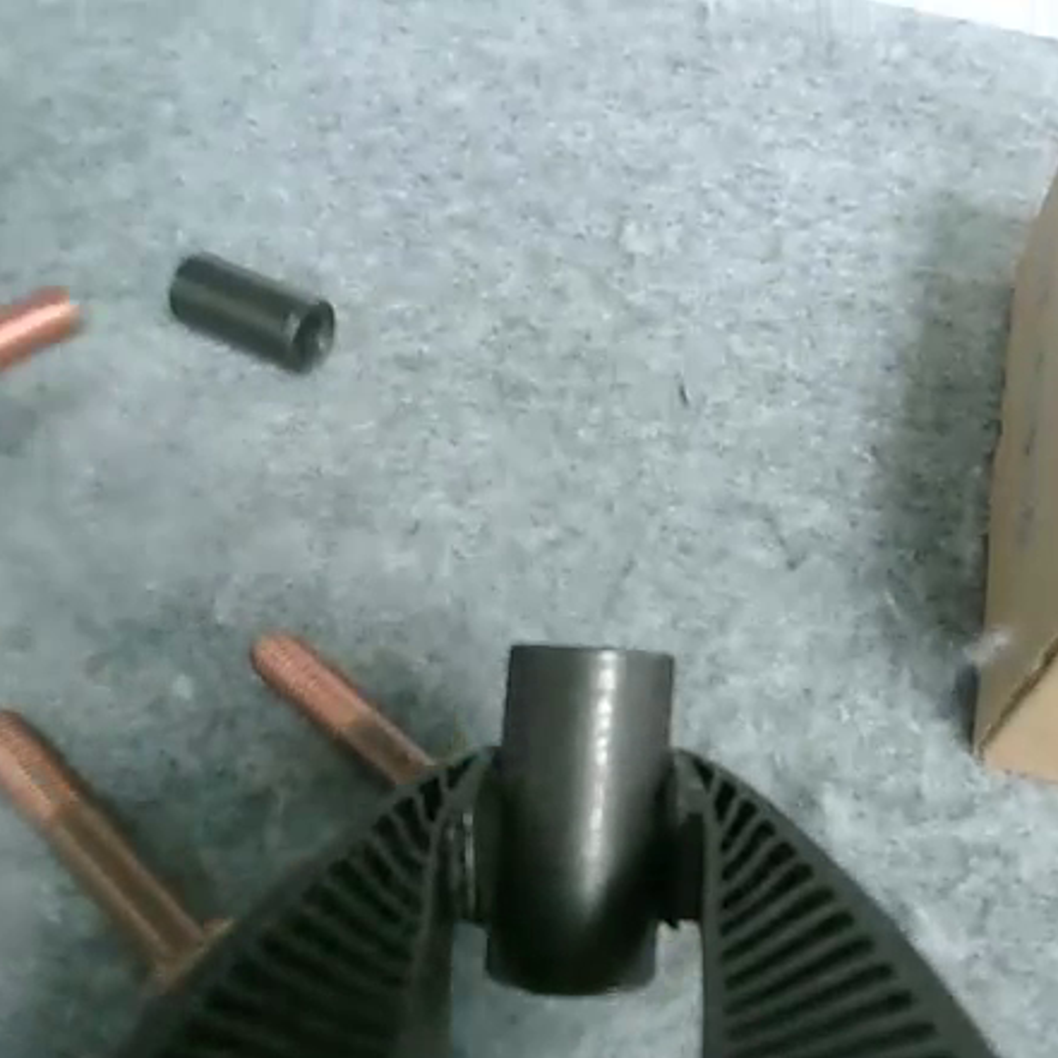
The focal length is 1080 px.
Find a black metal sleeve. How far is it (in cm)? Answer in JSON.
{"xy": [219, 298], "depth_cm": 24.6}
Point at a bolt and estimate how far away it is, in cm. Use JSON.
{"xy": [49, 795], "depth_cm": 18.0}
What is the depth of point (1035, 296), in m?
0.25
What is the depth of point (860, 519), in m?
0.24
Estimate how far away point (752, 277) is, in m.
0.28
